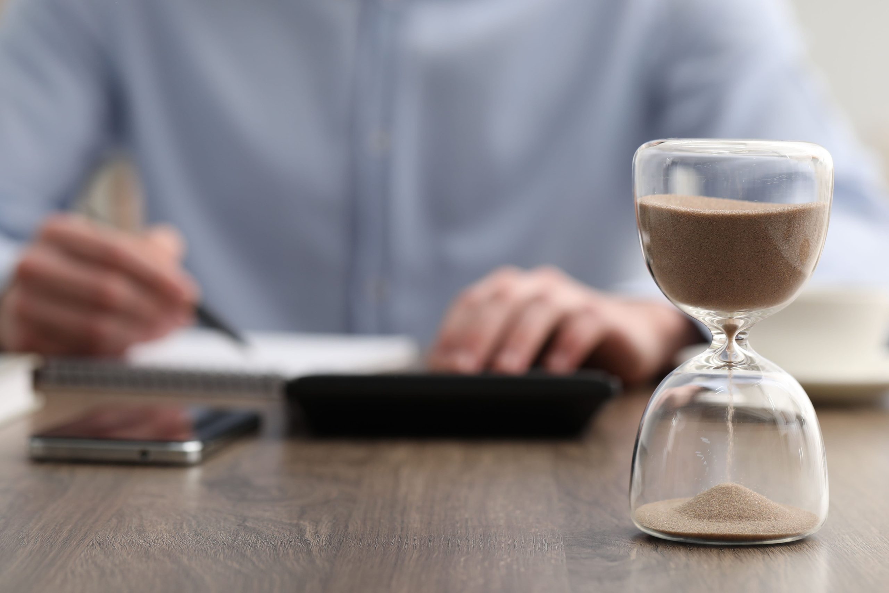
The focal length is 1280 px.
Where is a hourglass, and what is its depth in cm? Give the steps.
Location: (729, 392)
Edge pixels: (729, 541), (732, 143)
Size in pixels = sqrt((732 - 729)^2 + (541 - 143)^2) = 398 px
True size ≈ 12.0 cm
Distance = focal length * true size / size in pixels = 1280 * 12.0 / 398 = 38.6 cm
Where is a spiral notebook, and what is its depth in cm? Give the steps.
Location: (229, 364)
Edge pixels: (34, 377), (418, 350)
Size in pixels = sqrt((418 - 34)^2 + (377 - 350)^2) = 385 px
True size ≈ 18.0 cm
Distance = focal length * true size / size in pixels = 1280 * 18.0 / 385 = 59.8 cm
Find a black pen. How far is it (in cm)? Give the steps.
Location: (218, 323)
Edge pixels: (194, 307), (247, 344)
Size in pixels = sqrt((247 - 194)^2 + (344 - 307)^2) = 65 px
True size ≈ 3.3 cm
Distance = focal length * true size / size in pixels = 1280 * 3.3 / 65 = 65.0 cm
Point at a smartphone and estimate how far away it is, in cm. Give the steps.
Location: (143, 434)
Edge pixels: (29, 444), (259, 423)
Size in pixels = sqrt((259 - 29)^2 + (444 - 423)^2) = 231 px
True size ≈ 8.4 cm
Distance = focal length * true size / size in pixels = 1280 * 8.4 / 231 = 46.5 cm
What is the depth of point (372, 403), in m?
0.494
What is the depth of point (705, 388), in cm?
39.6
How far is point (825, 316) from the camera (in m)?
0.561
